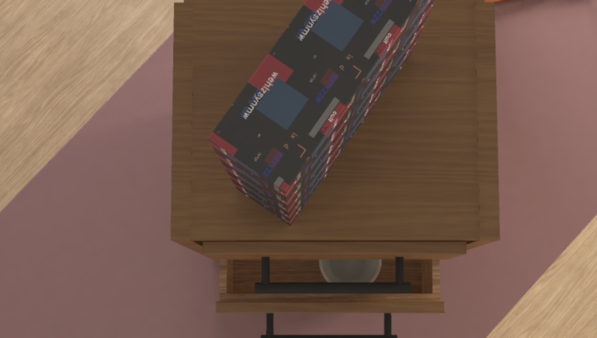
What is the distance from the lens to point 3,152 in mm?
2222

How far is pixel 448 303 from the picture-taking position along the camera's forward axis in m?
1.418

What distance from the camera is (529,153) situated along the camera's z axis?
4.730ft

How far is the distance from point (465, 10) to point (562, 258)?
4.309ft

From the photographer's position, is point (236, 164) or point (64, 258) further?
point (64, 258)

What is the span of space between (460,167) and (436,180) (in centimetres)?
2.5

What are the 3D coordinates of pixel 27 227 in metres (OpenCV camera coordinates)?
(-0.362, 0.079, 1.432)

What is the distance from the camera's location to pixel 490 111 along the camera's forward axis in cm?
96.9

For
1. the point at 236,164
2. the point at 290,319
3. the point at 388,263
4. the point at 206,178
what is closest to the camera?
the point at 236,164

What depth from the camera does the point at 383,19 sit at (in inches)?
26.30

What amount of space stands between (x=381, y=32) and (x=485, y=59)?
0.330 meters

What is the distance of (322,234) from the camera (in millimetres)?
957

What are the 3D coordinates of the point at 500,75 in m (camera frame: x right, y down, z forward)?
(0.275, -0.127, 1.455)

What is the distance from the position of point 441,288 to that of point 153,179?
0.410m

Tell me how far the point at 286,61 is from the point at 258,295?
522mm

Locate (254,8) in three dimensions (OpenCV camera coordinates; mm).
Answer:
(-40, -147, 982)

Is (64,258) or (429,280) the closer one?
(429,280)

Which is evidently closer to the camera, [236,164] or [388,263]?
[236,164]

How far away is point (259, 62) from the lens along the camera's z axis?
97.6cm

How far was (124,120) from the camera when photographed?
1.449 meters

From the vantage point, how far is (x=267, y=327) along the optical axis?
1177 mm

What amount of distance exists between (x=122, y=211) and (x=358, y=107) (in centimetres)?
71.7

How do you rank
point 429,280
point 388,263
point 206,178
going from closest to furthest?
1. point 206,178
2. point 429,280
3. point 388,263
